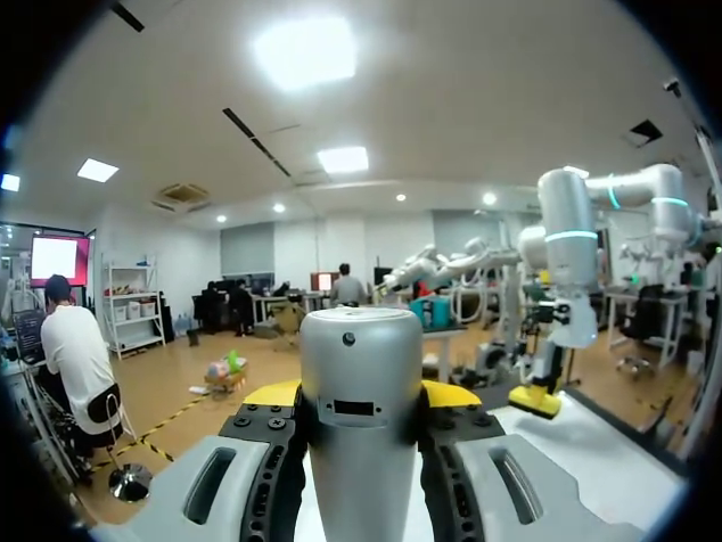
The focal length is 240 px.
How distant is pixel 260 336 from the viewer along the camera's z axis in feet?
13.92

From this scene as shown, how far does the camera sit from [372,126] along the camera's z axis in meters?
2.24

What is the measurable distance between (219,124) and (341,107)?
1.21 metres

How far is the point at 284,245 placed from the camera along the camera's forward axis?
16.420 feet

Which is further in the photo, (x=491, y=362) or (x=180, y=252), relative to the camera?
(x=180, y=252)

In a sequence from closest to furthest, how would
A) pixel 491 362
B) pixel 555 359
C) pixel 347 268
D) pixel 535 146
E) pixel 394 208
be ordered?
pixel 555 359 < pixel 491 362 < pixel 535 146 < pixel 347 268 < pixel 394 208

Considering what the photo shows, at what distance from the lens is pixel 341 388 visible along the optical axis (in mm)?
72

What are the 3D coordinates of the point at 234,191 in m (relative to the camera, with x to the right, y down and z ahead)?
(-2.103, -1.324, 3.457)

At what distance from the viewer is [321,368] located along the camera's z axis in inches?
2.98

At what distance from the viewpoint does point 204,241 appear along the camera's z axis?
191.90 inches

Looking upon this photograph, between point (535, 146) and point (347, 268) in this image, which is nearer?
point (535, 146)

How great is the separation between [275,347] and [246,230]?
290.7 centimetres

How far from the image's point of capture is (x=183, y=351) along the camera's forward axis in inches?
118.14

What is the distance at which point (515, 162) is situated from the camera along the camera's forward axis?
8.850ft

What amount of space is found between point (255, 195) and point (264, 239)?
142.5 cm

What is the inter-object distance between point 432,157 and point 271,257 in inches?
148.51

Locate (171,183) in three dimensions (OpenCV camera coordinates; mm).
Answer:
(-2799, -1313, 2572)
